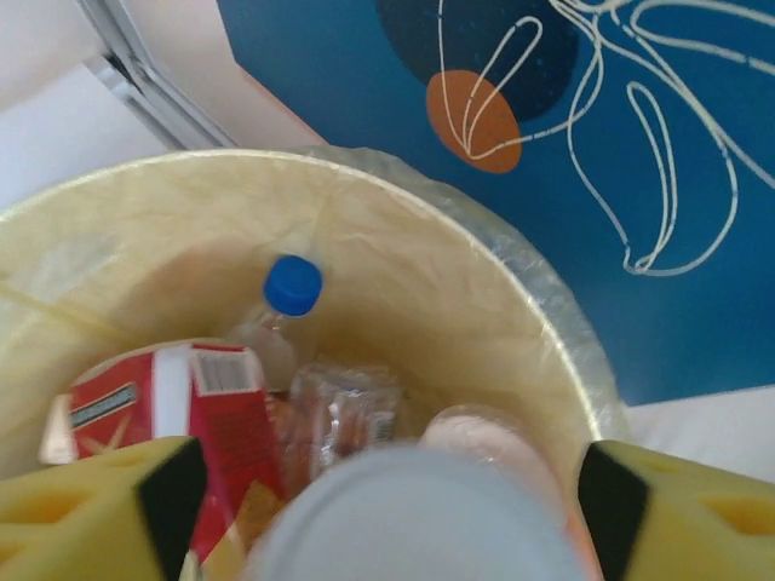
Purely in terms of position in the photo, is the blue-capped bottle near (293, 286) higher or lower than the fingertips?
higher
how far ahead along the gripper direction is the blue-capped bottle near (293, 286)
around 15.7 cm
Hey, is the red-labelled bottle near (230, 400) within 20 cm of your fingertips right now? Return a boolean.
true
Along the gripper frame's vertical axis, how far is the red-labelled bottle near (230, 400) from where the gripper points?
down 5.3 cm
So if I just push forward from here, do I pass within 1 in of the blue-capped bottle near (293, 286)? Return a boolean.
false
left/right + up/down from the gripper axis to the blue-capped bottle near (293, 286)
left 5.1 cm, down 3.9 cm
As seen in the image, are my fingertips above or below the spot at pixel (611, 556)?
above
